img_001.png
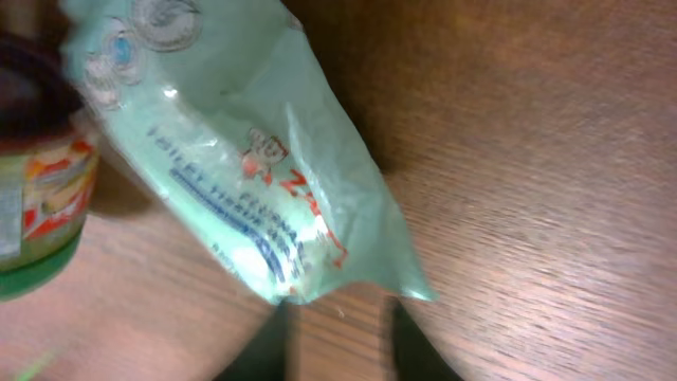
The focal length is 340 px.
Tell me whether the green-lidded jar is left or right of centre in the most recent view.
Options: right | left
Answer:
left
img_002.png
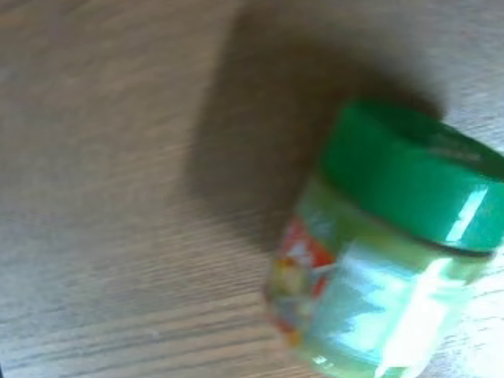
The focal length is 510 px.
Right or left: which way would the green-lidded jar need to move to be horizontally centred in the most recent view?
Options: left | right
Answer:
left
